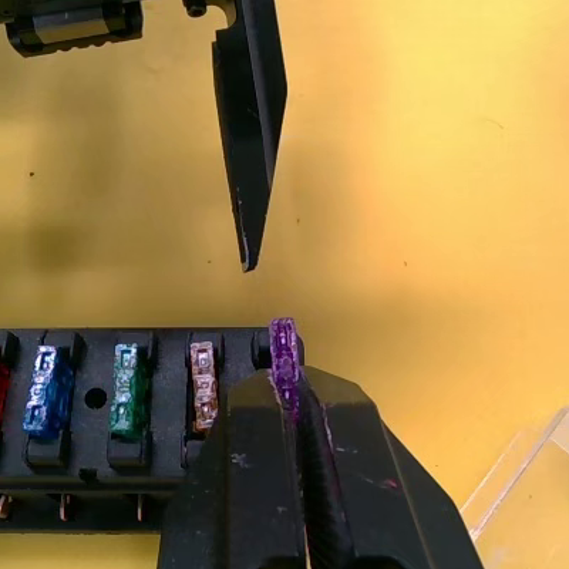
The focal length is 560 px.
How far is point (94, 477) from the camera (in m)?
0.12
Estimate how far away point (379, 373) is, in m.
0.15
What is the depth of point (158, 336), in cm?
13.0
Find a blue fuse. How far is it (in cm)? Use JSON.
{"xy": [47, 407], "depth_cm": 11.2}
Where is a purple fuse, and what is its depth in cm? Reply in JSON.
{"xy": [285, 346], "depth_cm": 9.8}
